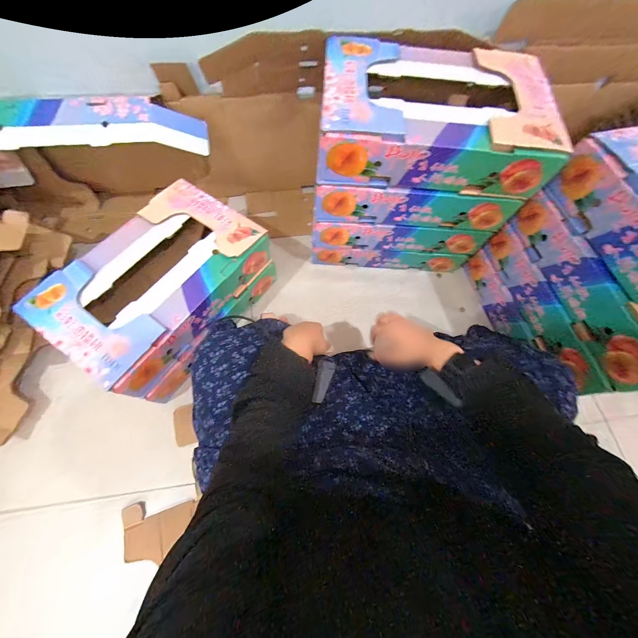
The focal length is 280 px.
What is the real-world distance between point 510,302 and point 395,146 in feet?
1.531

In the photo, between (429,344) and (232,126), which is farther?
(232,126)

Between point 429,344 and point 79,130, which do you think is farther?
point 79,130

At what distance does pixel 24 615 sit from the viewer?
506 millimetres

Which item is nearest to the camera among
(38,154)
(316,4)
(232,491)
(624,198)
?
(232,491)

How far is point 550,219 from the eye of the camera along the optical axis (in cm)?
51.2

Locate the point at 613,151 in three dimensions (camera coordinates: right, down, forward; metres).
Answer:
(0.440, -0.251, 0.411)

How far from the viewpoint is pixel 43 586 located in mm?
526

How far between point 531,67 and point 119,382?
898mm

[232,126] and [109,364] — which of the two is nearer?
[109,364]

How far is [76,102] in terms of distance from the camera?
548 mm

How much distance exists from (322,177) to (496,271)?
48.4 cm

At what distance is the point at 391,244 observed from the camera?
65.9 centimetres

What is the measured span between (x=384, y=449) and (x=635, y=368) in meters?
0.424

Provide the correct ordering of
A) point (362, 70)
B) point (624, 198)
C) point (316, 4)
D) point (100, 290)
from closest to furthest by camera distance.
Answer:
1. point (624, 198)
2. point (362, 70)
3. point (100, 290)
4. point (316, 4)

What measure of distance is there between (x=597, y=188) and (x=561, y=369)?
0.965ft

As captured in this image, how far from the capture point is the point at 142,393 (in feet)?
1.660

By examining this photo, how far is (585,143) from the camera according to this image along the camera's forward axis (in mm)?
442

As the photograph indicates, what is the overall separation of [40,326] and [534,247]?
0.927 m

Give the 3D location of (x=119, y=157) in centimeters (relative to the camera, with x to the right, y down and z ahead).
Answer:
(-54.1, -43.8, 74.7)

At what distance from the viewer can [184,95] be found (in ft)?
2.071

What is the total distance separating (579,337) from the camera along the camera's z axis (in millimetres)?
514

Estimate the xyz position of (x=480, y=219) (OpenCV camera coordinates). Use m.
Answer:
(0.335, -0.206, 0.570)
